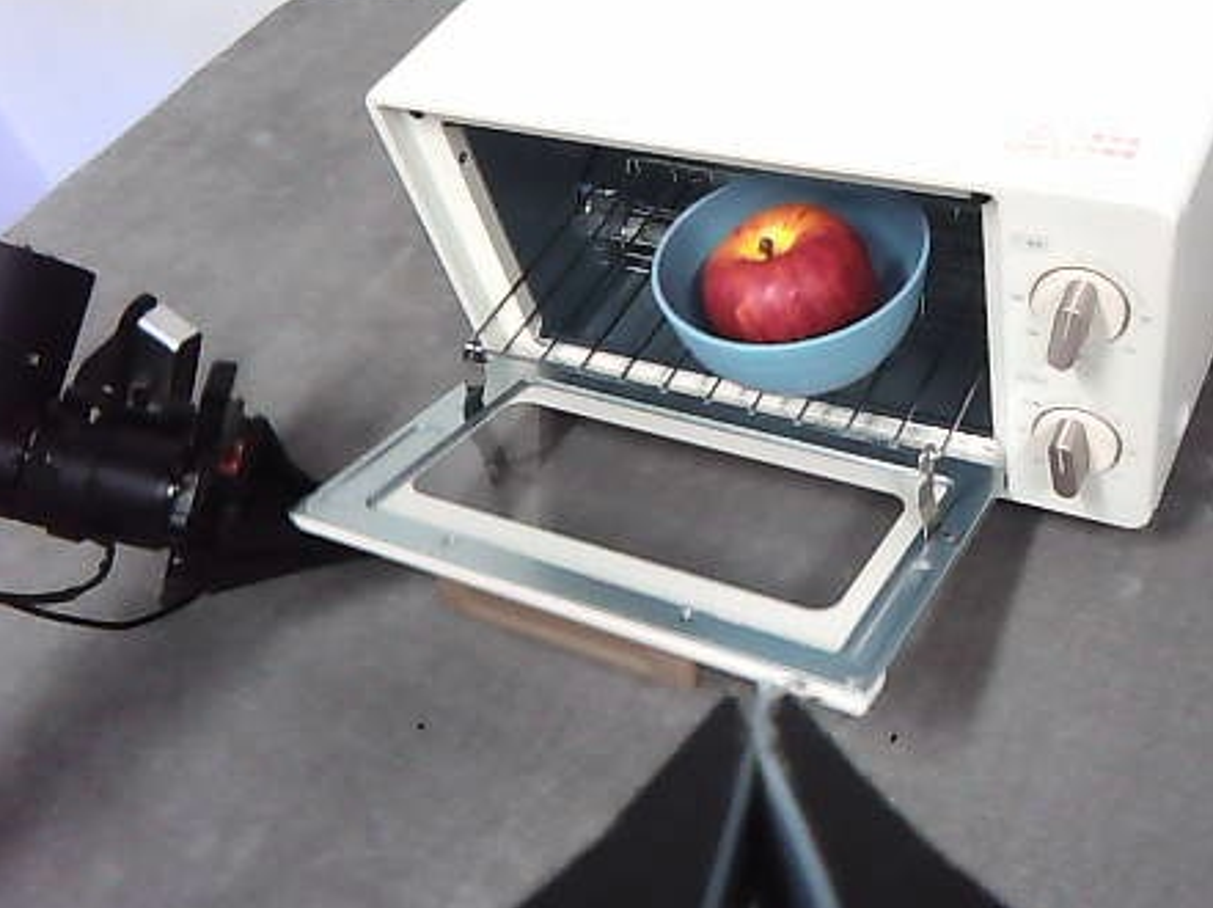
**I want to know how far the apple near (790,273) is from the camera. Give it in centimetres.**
53.0 centimetres.

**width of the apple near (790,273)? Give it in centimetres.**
7.7 centimetres.

